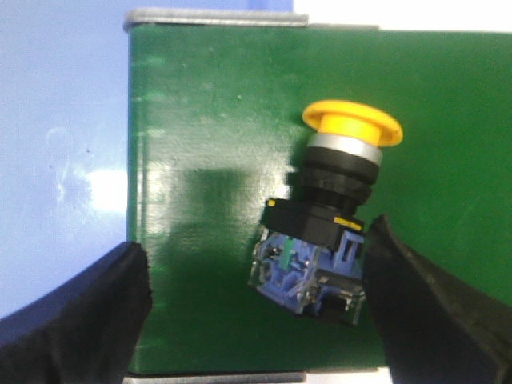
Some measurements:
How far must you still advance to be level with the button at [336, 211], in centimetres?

2.8 centimetres

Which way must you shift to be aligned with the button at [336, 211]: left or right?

Right

